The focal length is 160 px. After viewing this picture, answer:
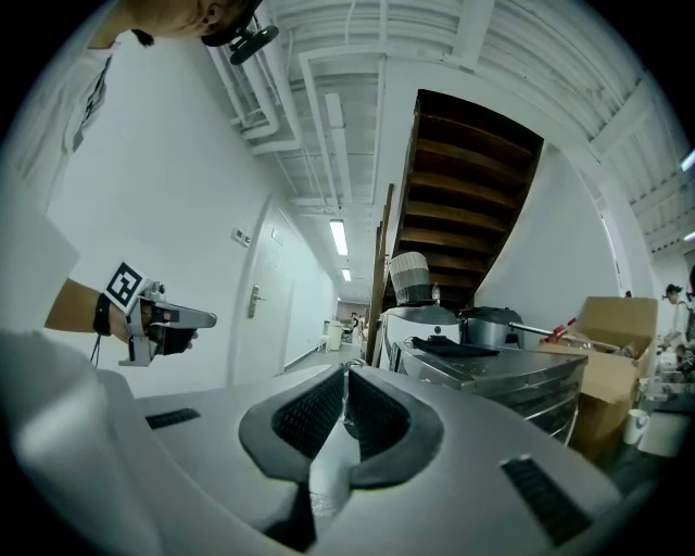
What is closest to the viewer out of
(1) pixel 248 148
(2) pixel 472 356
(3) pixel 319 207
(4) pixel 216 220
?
(2) pixel 472 356

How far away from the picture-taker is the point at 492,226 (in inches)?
51.09

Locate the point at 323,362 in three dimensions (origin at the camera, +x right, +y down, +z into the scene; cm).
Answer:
(-48.5, 163.6, 313.8)

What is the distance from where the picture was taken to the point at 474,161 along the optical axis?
37.93 inches

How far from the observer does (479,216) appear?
1.321 metres

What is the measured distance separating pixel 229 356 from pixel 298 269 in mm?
1665

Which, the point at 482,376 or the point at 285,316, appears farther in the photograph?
the point at 285,316

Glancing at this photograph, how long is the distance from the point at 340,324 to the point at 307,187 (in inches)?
135.00

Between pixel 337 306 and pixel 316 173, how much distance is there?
357.5 cm

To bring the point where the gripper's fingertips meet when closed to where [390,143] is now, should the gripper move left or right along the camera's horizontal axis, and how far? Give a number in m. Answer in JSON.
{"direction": "right", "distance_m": 0.378}

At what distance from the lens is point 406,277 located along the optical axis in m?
1.328

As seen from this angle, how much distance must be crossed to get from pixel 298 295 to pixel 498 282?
9.328 ft

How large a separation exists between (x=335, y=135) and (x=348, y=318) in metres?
4.209

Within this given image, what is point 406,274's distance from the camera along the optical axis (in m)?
1.329

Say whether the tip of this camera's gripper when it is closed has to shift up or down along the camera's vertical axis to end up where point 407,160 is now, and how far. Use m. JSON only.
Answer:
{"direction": "up", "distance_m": 1.068}

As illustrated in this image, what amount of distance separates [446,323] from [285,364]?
7.434 ft

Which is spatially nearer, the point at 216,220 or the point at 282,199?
the point at 216,220

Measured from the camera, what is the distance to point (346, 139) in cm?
131.3

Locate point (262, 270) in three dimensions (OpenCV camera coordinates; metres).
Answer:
(-0.904, -0.125, 1.628)

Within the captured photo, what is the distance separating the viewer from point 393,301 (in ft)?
7.455

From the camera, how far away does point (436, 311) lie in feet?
3.444

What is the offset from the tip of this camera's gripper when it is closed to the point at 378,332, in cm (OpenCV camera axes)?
(30.3, 41.7, 136.4)

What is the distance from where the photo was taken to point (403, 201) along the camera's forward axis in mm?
1322

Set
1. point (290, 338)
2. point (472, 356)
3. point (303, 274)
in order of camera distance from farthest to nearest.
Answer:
point (303, 274)
point (290, 338)
point (472, 356)

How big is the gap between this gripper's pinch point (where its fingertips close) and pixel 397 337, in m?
1.098

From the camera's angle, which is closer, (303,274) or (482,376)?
(482,376)

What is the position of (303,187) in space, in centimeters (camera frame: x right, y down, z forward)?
(-58.7, -129.7, 199.2)
